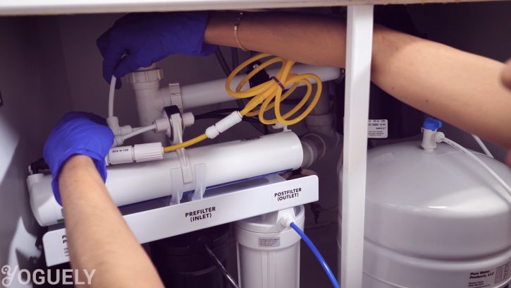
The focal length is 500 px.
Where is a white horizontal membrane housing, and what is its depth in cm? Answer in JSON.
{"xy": [162, 171], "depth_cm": 56.6}
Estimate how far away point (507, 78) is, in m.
0.326
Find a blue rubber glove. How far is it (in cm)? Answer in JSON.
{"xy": [151, 41], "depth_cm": 56.3}
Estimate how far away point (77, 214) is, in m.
0.364
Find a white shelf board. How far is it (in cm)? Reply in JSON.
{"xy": [201, 210], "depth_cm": 57.4}
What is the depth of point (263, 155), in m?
0.605
